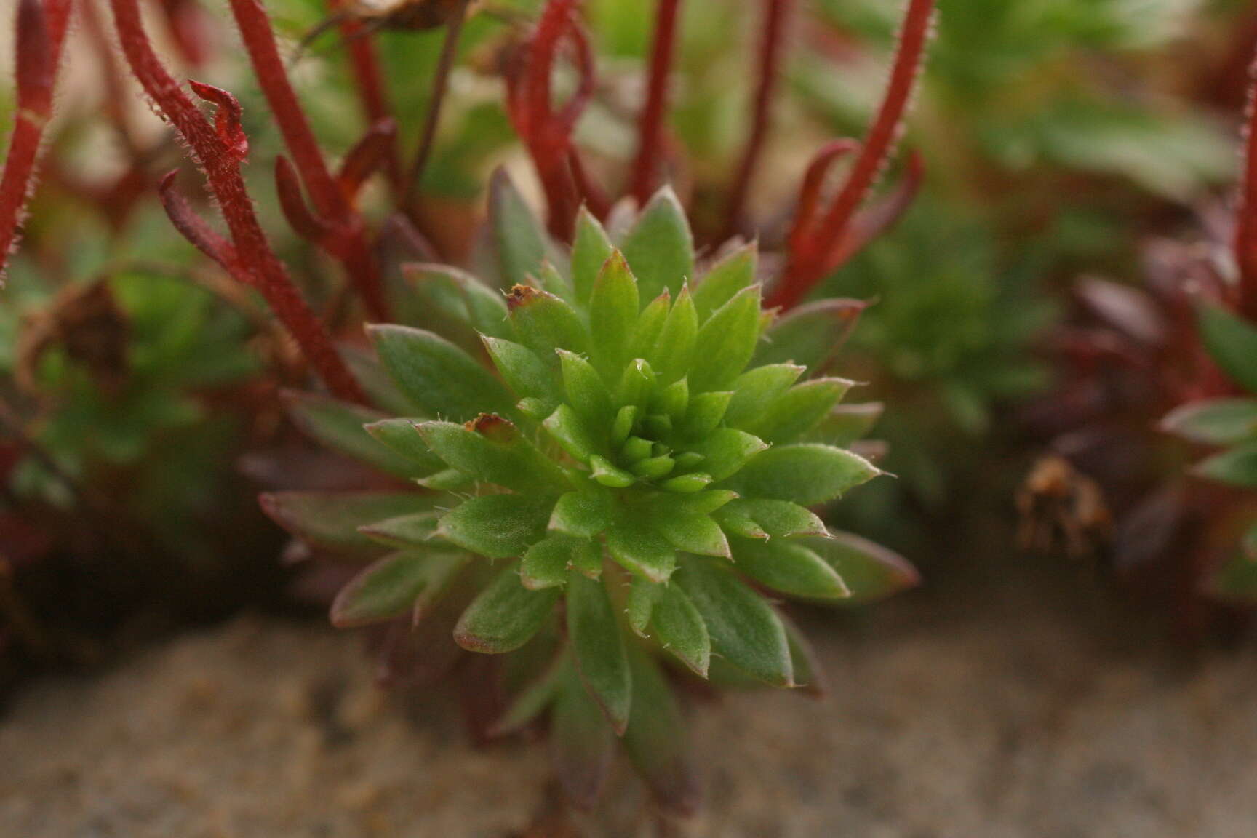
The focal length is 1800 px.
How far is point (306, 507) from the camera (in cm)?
8.5
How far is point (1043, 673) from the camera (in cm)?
10.7
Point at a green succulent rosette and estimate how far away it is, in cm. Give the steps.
Location: (601, 479)
Endpoints: (410, 278), (817, 675)
Size in the image = √((817 − 410)² + (675 − 278)²) = 569 px
Physical size ≈ 2.6 cm
Depth = focal length × physical size ÷ size in the image = 1800 × 2.6 ÷ 569 = 8.2 cm
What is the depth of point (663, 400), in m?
0.080
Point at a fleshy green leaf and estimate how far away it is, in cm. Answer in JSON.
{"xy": [338, 515], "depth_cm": 8.6}
